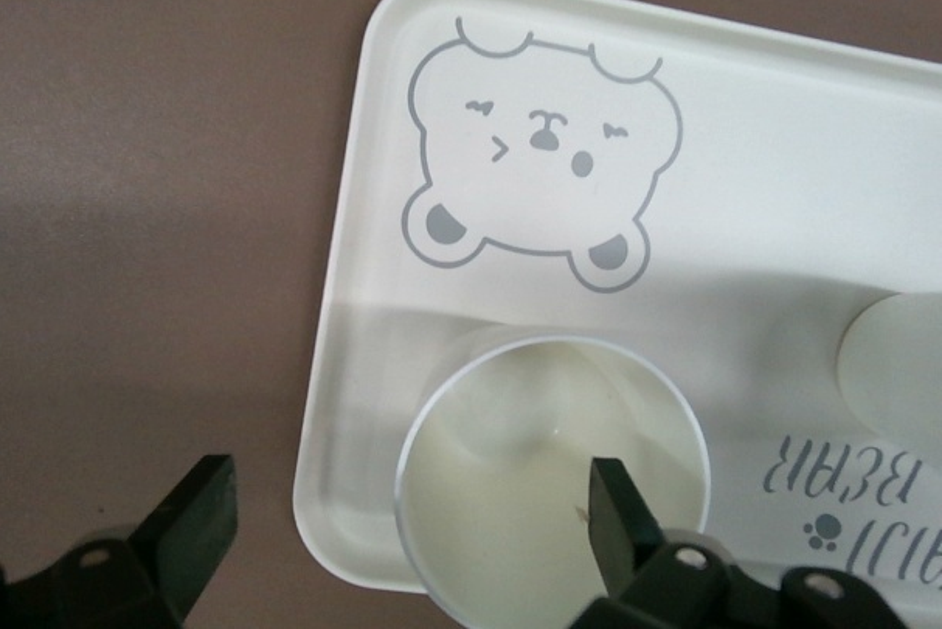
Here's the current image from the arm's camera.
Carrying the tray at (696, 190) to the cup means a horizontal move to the left in the frame.
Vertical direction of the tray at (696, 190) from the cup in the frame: up
